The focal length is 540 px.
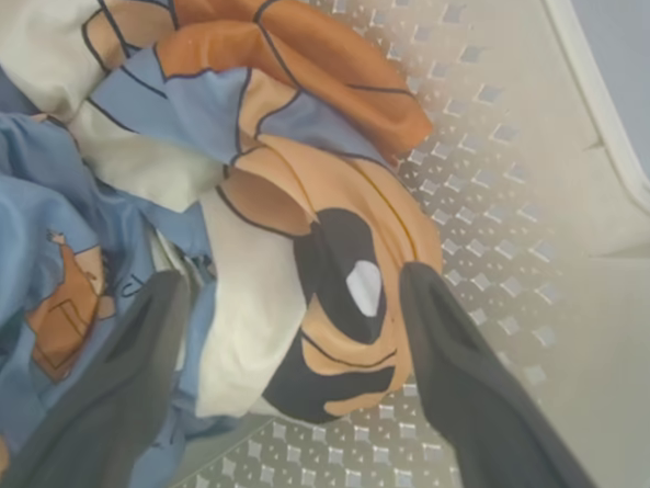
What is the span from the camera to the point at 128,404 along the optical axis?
80mm

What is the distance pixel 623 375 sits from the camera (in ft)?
0.47

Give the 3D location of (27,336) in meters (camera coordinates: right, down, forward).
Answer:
(-0.082, 0.026, 0.147)

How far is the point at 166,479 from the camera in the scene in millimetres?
184

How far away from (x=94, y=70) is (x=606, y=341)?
162mm

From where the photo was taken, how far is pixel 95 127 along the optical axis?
0.15 meters

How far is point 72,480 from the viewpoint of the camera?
0.07m

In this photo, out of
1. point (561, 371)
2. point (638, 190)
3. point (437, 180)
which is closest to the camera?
point (638, 190)

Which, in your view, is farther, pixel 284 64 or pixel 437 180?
pixel 437 180

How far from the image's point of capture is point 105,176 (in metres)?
0.16

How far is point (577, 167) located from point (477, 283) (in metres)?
0.06

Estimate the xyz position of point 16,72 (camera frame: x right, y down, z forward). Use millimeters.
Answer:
(-85, -47, 144)

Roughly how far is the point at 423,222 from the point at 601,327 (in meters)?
0.06

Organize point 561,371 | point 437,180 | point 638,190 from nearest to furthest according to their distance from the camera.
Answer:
1. point 638,190
2. point 561,371
3. point 437,180

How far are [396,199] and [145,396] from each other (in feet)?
0.31

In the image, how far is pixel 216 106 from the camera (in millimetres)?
142

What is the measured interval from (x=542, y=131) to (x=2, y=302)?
0.492 feet

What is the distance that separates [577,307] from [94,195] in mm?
142

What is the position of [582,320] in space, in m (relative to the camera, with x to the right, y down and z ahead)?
(0.072, 0.022, 0.153)

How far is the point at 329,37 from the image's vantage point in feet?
0.54

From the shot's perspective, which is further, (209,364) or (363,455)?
(363,455)

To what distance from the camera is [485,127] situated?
0.16 metres

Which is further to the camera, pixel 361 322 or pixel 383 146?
pixel 383 146
